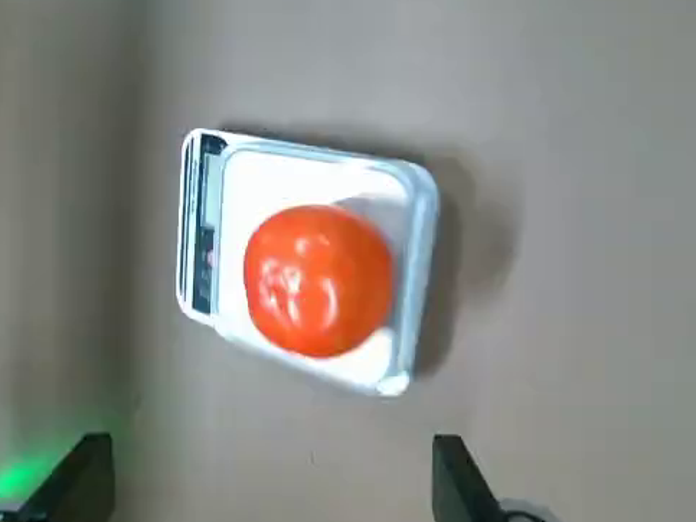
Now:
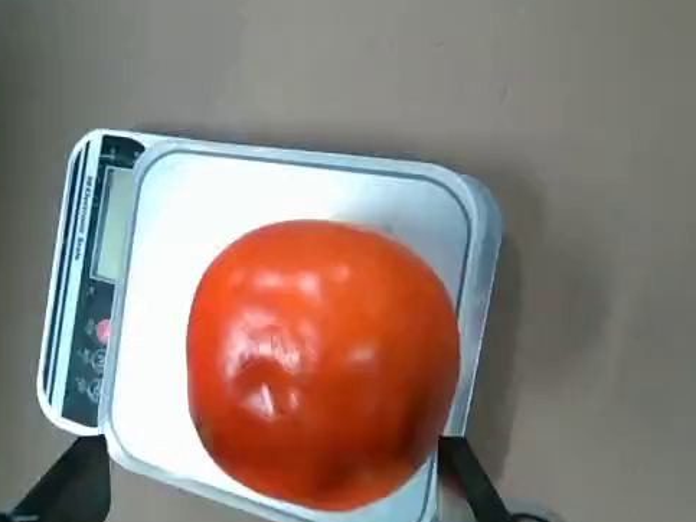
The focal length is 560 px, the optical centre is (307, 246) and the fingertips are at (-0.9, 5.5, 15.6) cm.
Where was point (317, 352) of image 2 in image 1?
[303, 283]
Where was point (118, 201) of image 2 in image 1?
[213, 177]
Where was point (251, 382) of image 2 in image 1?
[270, 297]
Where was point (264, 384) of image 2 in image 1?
[277, 298]
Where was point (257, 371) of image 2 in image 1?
[273, 291]
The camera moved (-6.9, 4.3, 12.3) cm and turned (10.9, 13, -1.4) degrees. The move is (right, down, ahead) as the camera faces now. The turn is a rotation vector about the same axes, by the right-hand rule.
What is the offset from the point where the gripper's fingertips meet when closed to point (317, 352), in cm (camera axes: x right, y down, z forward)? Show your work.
Match in image 1: (303, 283)
Lens distortion: small
Corrected for the turn = (303, 283) rotated by (-10.9, -13, 1.4) degrees = (169, 394)
Parallax in x = 169 - 317 = -148 px
Pixels from centre = 169 - 307 = -138 px
Depth = (focal length × move right - pixels from centre × move ahead) / parallax = (560 × (-6.9) - (-138) × 12.3) / (-148) = (-3864 - (-1697.4)) / (-148) = -2166.6 / (-148) = 14.6 cm
Right of the camera = (x - centre x) × depth / focal length = (317 - 307) × 14.6 / 560 = 0.3 cm
Down from the camera = (y - centre y) × depth / focal length = (352 - 246) × 14.6 / 560 = 2.8 cm
From the fingertips = (right, down, depth) - fingertips = (0.3, 2.8, 14.6) - (-0.9, 5.5, 15.6) = (1.2, -2.7, -1.0) cm
Between the fingers? no
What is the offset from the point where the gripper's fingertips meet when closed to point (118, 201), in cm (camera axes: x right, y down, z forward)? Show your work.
Match in image 1: (213, 177)
Lens distortion: small
Corrected for the turn = (213, 177) rotated by (-10.9, -13, 1.4) degrees = (76, 279)
Parallax in y = 279 - 201 = 78 px
Pixels from centre = 279 - 246 = 33 px
Depth = (focal length × move down - pixels from centre × move ahead) / parallax = (560 × 4.3 - 33 × 12.3) / 78 = (2408 - 405.9) / 78 = 2002.1 / 78 = 25.7 cm
Right of the camera = (x - centre x) × depth / focal length = (118 - 307) × 25.7 / 560 = -8.7 cm
Down from the camera = (y - centre y) × depth / focal length = (201 - 246) × 25.7 / 560 = -2.1 cm
From the fingertips = (right, down, depth) - fingertips = (-8.7, -2.1, 25.7) - (-0.9, 5.5, 15.6) = (-7.8, -7.6, 10.1) cm
Between the fingers? no
